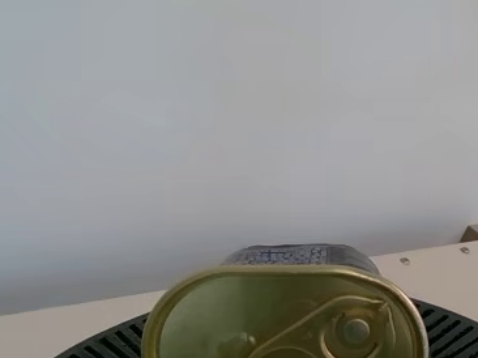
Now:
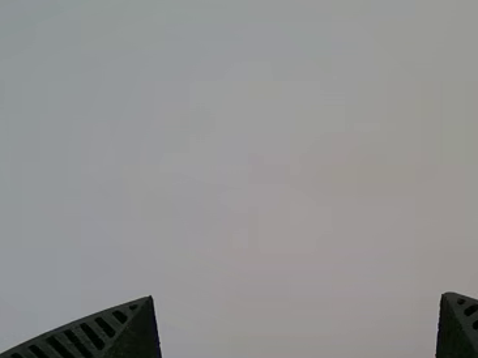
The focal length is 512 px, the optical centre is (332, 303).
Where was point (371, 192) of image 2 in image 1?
out of view
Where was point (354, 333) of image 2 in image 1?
[142, 171]
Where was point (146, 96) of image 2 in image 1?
out of view
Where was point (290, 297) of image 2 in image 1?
[40, 123]
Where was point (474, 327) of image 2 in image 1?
on the gripper
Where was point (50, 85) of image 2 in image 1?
out of view
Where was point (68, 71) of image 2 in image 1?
out of view
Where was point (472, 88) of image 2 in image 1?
out of view
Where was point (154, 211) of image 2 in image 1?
out of view
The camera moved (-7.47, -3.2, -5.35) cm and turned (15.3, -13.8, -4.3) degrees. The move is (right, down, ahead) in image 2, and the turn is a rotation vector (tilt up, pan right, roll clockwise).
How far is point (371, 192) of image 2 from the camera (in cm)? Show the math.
Same point in image 1: out of view, so can't triangulate
Depth by eye: about 49.2 cm
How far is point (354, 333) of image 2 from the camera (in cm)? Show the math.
Same point in image 1: (142, 171)
Lens distortion: small
With the camera's turn undone = (142, 171) rotated by (-15.3, 13.8, 4.3) degrees = (282, 306)
Disparity in x = 282 - 354 = -72 px
Pixels from centre = 282 - 332 = -50 px
Depth = (focal length * move right - pixels from centre * move ahead) / disparity = (512 * (-7.47) - (-50) * (-5.35)) / (-72) = (-3824.64 - 267.5) / (-72) = -4092.14 / (-72) = 56.8 cm
